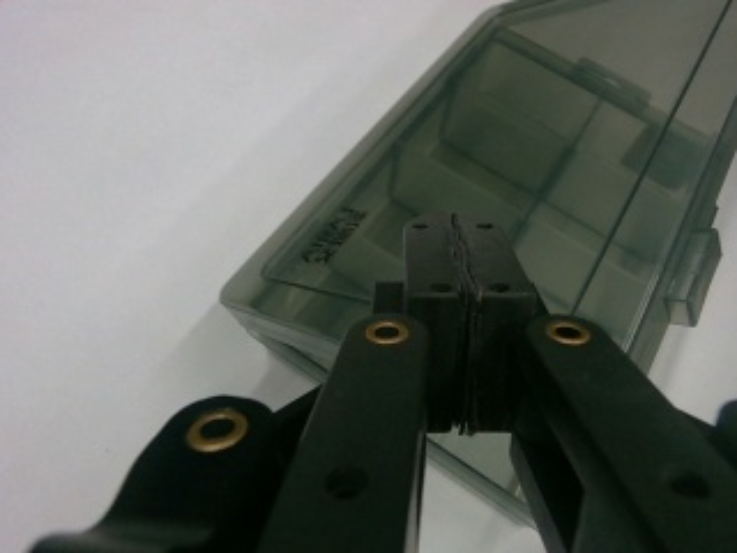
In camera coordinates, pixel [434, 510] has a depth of 0.18 meters.
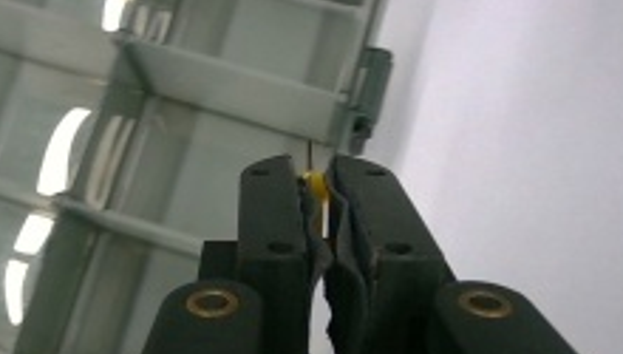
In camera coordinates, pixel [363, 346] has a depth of 0.08 meters.
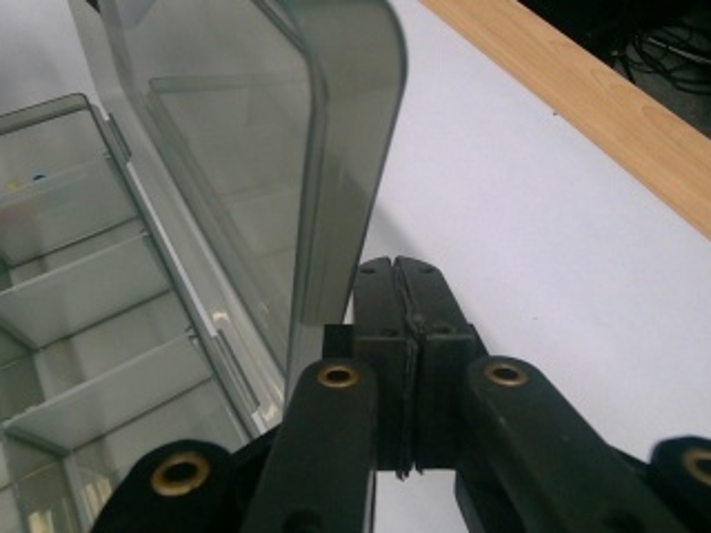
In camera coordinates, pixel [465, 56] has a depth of 0.32 meters.
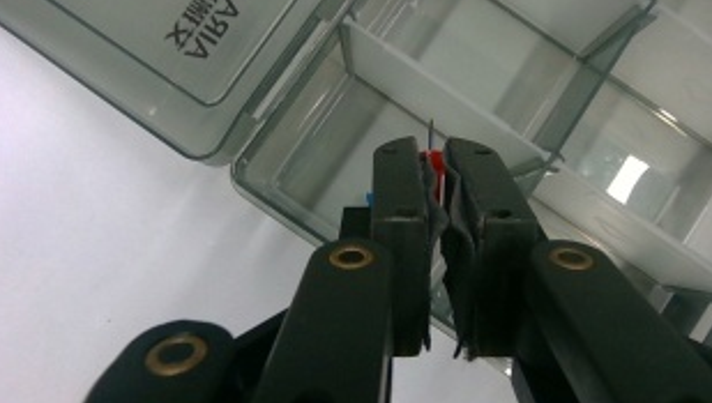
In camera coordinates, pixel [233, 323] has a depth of 0.16 meters.
